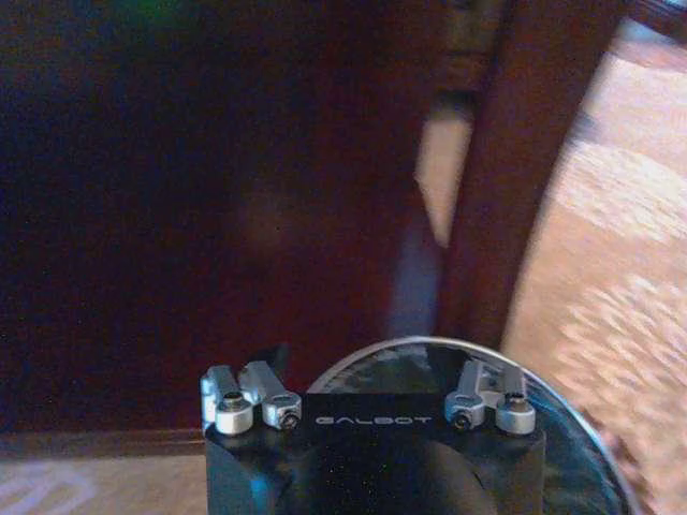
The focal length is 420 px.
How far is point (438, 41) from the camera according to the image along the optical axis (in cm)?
60.7

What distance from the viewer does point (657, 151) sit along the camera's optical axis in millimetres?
1080

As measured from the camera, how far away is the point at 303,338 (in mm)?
572

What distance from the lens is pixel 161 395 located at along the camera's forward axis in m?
0.516

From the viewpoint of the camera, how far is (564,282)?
2.478 feet

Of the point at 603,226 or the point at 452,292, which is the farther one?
the point at 603,226

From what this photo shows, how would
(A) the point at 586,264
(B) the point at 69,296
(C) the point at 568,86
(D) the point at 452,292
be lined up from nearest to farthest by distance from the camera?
(C) the point at 568,86
(D) the point at 452,292
(B) the point at 69,296
(A) the point at 586,264

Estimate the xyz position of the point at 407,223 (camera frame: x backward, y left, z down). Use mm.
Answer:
(-724, -117, -63)

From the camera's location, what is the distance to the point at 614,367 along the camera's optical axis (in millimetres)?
639

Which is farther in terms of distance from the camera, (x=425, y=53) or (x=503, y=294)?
(x=425, y=53)

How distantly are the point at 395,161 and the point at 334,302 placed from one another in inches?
10.71

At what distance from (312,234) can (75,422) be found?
0.411 metres

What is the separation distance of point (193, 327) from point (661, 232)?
920 mm

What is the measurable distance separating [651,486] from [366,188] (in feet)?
1.883

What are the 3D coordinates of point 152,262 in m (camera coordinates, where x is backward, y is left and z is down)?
(-0.640, 0.285, 0.003)

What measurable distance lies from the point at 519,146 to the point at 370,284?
1.189ft

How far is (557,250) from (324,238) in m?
0.465

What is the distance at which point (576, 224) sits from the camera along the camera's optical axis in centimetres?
86.9

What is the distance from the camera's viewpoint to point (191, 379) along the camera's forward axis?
0.531 m

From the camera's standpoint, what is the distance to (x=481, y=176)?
0.321 m

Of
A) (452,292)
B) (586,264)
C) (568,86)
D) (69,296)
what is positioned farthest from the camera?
(586,264)

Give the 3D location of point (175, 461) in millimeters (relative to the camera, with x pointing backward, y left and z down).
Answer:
(-525, 207, 255)
